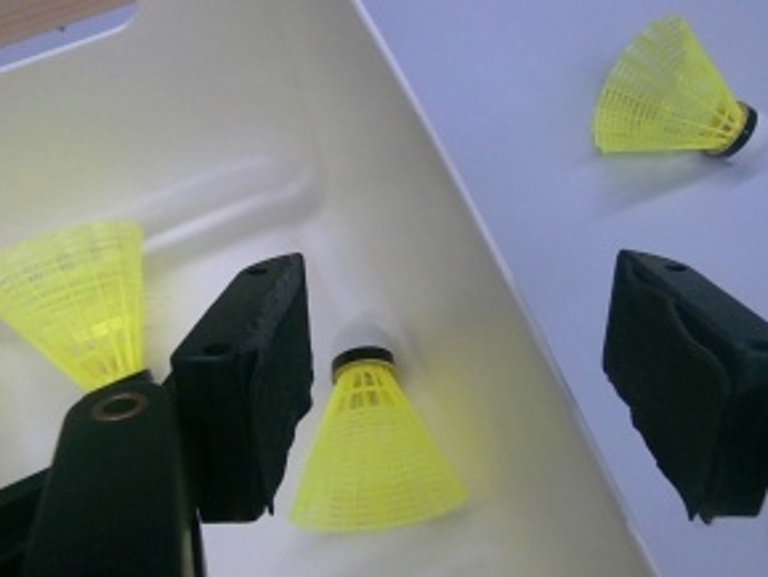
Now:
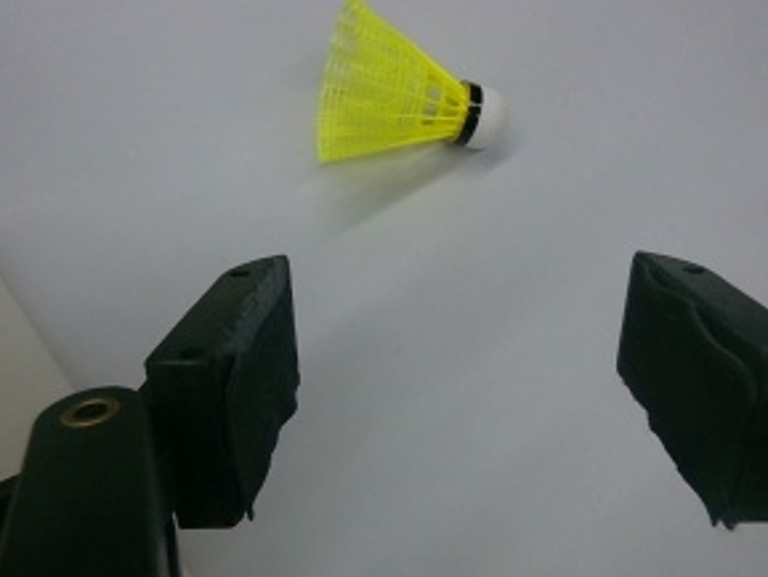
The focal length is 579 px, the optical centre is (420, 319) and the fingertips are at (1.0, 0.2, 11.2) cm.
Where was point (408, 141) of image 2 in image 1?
[677, 146]
